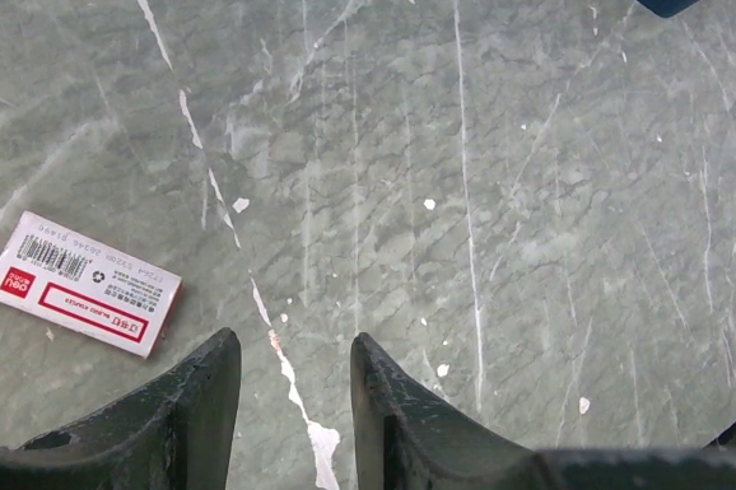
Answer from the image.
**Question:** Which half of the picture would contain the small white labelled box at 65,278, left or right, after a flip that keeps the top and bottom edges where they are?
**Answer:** Right.

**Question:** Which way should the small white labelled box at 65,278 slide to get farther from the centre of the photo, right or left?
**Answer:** Left.

